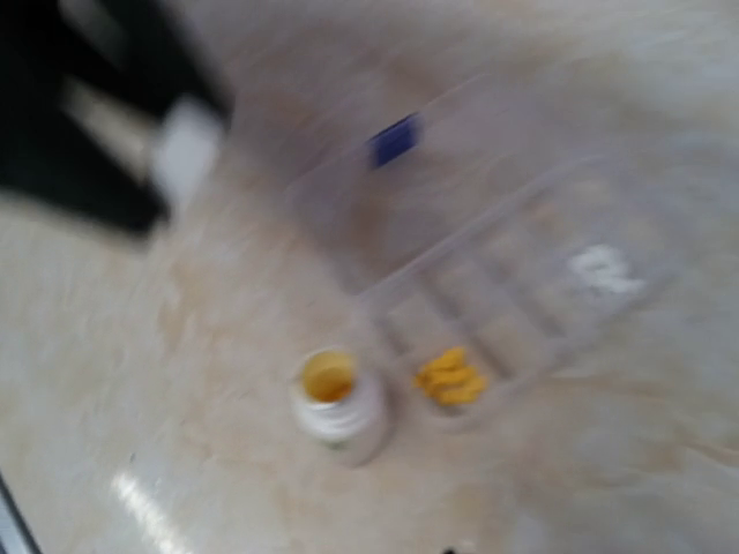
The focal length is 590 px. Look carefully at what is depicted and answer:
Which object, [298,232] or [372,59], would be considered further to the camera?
[372,59]

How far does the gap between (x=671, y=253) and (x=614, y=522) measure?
0.114 metres

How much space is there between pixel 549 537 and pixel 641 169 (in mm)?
168

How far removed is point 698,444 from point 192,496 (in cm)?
19.4

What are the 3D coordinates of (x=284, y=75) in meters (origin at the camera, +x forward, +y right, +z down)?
(0.340, -0.048, -0.121)

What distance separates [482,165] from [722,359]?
5.40 inches

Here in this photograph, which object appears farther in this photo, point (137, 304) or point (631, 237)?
point (137, 304)

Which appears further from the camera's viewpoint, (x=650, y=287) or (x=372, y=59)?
(x=372, y=59)

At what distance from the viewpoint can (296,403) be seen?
0.235 meters

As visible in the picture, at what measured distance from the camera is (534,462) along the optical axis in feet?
0.667

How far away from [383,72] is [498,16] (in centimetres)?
7.9

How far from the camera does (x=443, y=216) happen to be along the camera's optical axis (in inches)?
10.44

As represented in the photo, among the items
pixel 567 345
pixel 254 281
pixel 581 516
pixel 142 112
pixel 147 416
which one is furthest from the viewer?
pixel 254 281

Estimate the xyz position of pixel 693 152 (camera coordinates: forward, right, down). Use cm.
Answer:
(25.4, 15.6, -5.9)

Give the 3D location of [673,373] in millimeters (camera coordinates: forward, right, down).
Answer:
(208, 118, 37)

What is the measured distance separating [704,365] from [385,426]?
12.5cm

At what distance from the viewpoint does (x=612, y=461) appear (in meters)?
0.197

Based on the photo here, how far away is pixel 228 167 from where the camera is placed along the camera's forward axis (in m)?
0.310

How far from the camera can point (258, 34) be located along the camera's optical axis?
14.53 inches

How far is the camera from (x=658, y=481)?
0.622 feet

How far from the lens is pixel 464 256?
0.252 m

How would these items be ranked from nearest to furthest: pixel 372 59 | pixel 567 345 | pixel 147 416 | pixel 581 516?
1. pixel 581 516
2. pixel 567 345
3. pixel 147 416
4. pixel 372 59

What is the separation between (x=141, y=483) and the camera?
0.755 feet
